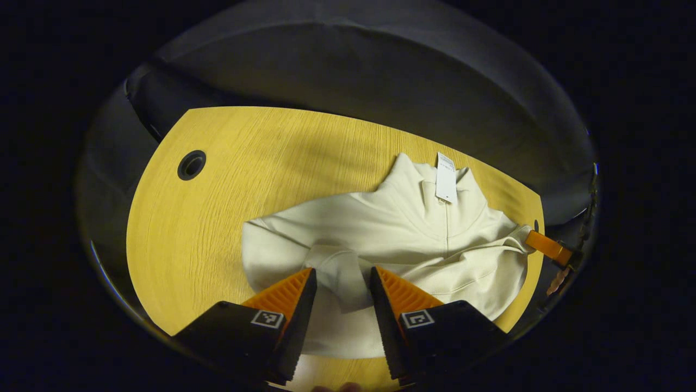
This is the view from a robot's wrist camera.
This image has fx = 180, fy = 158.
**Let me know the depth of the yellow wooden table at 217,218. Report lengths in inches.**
around 6.2 inches

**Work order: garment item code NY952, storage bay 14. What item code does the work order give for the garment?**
NY952

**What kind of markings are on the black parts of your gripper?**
Each side has a small square black-and-white marker on it.

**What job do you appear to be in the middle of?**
Handling or folding a garment

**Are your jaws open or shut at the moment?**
They are open

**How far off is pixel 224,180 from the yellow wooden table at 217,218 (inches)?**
around 2.0 inches

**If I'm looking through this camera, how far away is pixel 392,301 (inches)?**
around 3.1 inches

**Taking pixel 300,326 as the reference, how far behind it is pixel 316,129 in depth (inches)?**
around 5.2 inches

